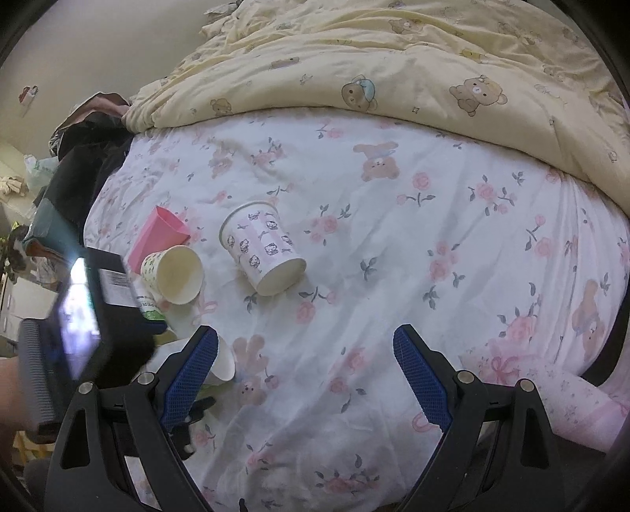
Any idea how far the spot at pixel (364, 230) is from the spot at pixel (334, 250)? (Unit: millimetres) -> About 36 millimetres.
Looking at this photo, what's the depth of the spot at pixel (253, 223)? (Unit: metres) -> About 0.216 metres.
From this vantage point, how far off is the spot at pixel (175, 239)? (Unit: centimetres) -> About 30.3 centimetres.
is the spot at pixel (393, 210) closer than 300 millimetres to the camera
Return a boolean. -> True
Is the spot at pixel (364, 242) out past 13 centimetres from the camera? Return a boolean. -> True
